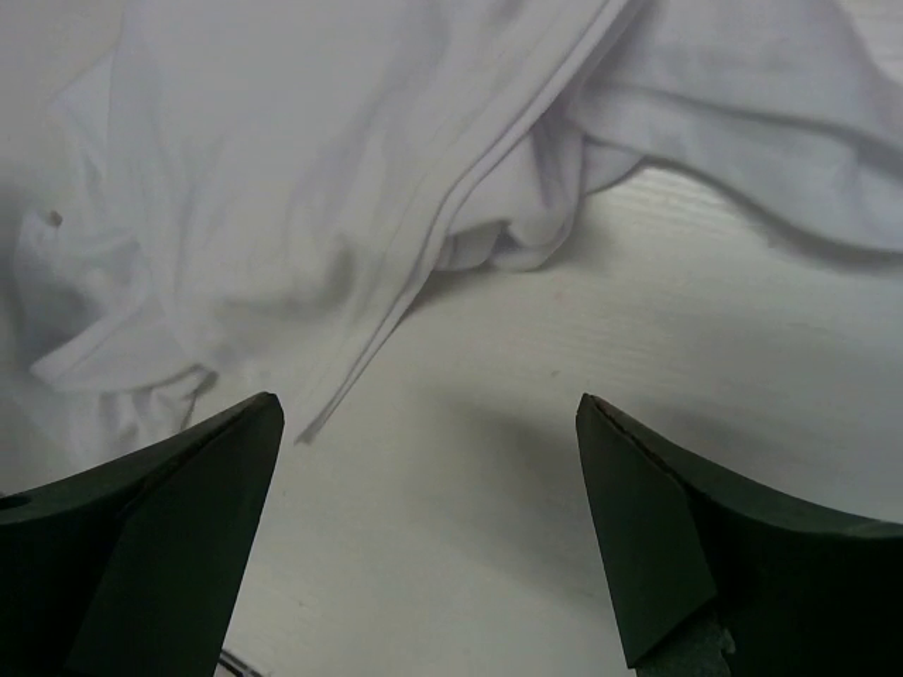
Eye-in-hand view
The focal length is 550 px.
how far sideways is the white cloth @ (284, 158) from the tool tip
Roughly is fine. left 8 centimetres
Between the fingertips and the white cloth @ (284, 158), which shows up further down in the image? the fingertips
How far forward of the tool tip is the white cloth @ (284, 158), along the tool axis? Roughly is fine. around 16 centimetres
